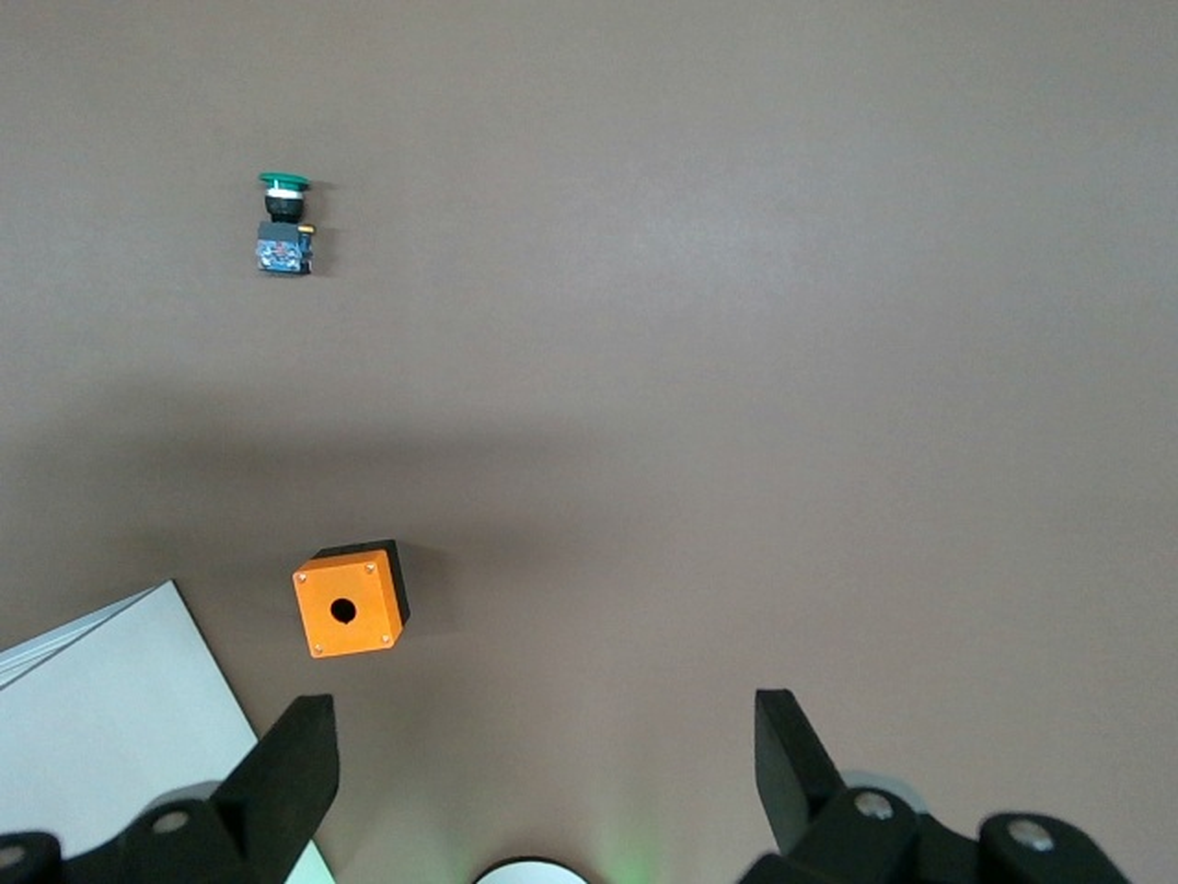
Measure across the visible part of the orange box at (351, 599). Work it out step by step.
True size ≈ 8.6 cm
Edge pixels: (300, 609), (403, 590)
Size in the image = sqrt((403 - 300)^2 + (609 - 590)^2) = 105 px
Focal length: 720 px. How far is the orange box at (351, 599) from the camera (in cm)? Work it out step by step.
Distance from the camera = focal length * true size / size in the image = 720 * 8.6 / 105 = 59.0 cm
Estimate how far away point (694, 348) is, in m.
0.626
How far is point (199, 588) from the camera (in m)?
0.660
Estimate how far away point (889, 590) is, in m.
0.666
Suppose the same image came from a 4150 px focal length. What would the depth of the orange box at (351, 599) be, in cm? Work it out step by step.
Distance from the camera = focal length * true size / size in the image = 4150 * 8.6 / 105 = 339.9 cm
